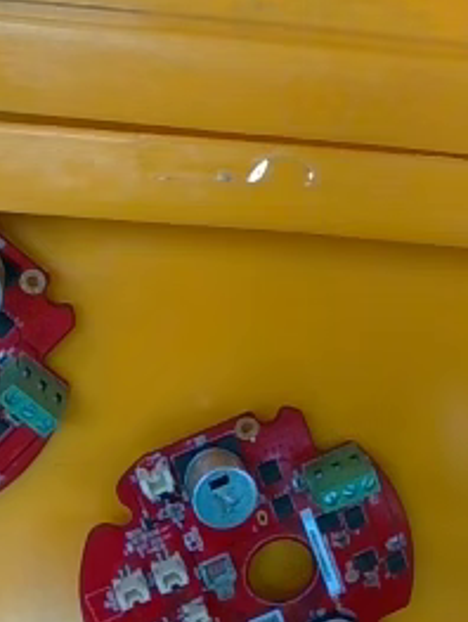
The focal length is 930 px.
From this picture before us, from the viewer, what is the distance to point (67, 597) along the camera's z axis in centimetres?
25.4

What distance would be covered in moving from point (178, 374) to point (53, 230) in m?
0.05

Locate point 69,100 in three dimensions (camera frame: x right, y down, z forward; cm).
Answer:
(-2.7, -3.5, 15.9)

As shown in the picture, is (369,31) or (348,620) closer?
(369,31)

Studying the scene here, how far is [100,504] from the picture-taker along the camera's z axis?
0.810 ft

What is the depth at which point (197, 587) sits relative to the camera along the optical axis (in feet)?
0.79

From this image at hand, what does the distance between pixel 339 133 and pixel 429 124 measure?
0.050ft

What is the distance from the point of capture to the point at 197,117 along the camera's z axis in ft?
0.53

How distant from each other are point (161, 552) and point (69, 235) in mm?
84

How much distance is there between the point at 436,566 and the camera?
10.14 inches

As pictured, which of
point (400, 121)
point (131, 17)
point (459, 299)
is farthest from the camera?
point (459, 299)

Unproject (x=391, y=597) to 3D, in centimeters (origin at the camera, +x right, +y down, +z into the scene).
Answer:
(4.4, 8.0, 25.5)

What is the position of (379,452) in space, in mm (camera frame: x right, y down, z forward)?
(39, 38, 247)

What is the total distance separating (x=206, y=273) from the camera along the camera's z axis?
0.759ft

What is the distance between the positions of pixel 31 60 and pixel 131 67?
0.053 ft

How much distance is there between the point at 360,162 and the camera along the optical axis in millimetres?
163

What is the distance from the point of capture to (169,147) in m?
0.16

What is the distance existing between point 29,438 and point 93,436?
0.054 ft

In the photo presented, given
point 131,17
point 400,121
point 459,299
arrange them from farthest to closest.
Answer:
point 459,299
point 131,17
point 400,121

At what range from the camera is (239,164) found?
162mm

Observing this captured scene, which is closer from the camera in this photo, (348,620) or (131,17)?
(131,17)

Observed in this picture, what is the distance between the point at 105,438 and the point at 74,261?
0.05 metres
